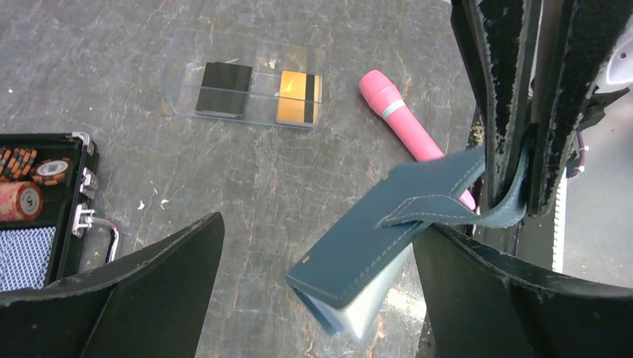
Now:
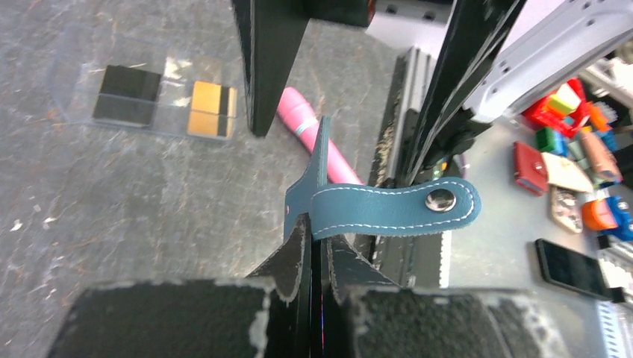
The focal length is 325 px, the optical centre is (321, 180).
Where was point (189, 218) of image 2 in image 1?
[280, 202]
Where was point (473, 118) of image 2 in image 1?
[598, 91]
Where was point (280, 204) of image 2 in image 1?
[367, 190]
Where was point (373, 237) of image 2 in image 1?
[469, 227]
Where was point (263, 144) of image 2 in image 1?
[348, 129]
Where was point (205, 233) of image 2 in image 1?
[294, 217]
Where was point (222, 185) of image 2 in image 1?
[310, 171]
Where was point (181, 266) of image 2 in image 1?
[272, 248]
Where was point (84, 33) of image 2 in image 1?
[188, 36]
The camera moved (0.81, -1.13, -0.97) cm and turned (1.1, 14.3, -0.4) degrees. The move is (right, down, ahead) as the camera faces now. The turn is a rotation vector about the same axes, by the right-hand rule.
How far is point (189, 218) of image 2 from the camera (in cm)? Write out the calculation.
In image 1: (280, 202)
Lens distortion: small
Without the rotation = (280, 202) rotated by (-1.1, -14.3, 0.4) degrees = (193, 209)
Parallax in y = 209 - 218 = -9 px, too small to triangulate
Depth ~ 38.4 cm
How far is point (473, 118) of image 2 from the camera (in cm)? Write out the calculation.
In image 1: (598, 91)
Lens distortion: small
Without the rotation = (598, 91) rotated by (-1.1, -14.3, 0.4) degrees = (480, 112)
Parallax in x = 480 - 473 = 7 px, too small to triangulate
Depth ~ 43.6 cm
